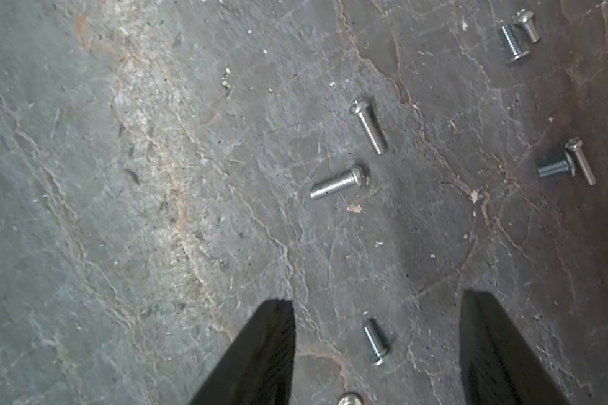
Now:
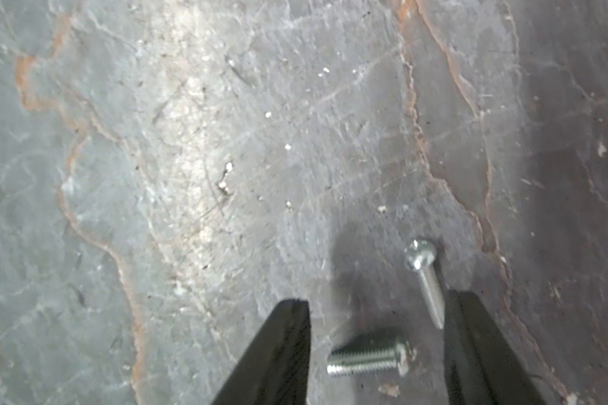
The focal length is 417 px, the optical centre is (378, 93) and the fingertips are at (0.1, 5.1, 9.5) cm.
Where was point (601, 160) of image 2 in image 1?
[465, 32]
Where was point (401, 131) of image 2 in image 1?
[337, 31]
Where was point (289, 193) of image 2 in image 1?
[269, 82]
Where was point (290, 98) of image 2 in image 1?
[262, 19]
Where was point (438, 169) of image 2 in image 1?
[364, 52]
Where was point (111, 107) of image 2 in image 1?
[144, 41]
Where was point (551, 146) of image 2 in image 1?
[433, 27]
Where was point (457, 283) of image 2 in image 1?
[388, 127]
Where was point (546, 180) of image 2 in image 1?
[433, 50]
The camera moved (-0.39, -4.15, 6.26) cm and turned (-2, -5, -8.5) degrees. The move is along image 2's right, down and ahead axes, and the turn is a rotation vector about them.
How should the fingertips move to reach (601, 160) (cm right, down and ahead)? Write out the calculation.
In image 1: (465, 32)
Lens distortion: small, but non-square pixels can throw off triangulation
Estimated depth ≈ 11.5 cm
Right of the camera ≈ 6.2 cm
Down from the camera ≈ 1.7 cm
Offset = (right, down, depth) − fingertips = (6.2, 1.7, 11.5) − (0.1, 5.1, 9.5) = (6.1, -3.4, 2.0) cm
Would the fingertips close on that exact spot? no
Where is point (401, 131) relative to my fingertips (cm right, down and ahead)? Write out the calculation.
In image 1: (337, 31)
Lens distortion: small
With the camera's turn undone = (337, 31) rotated by (2, 5, 8.5) degrees = (384, 14)
Disparity in y = 14 − 131 = -117 px
Pixels from centre = 14 − 93 = -79 px
Depth = (focal length × move down − pixels from centre × move ahead) ÷ disparity = (417 × (-4.15) − (-79) × 6.26) ÷ (-117) = (-1730.55 − (-494.54)) ÷ (-117) = -1236.01 ÷ (-117) = 10.6 cm
Right of the camera = (x − centre x) × depth ÷ focal length = (401 − 378) × 10.6 ÷ 417 = 0.6 cm
Down from the camera = (y − centre y) × depth ÷ focal length = (131 − 93) × 10.6 ÷ 417 = 1.0 cm
Offset = (right, down, depth) − fingertips = (0.6, 1.0, 10.6) − (0.1, 5.1, 9.5) = (0.5, -4.1, 1.1) cm
Would the fingertips close on that exact spot? no
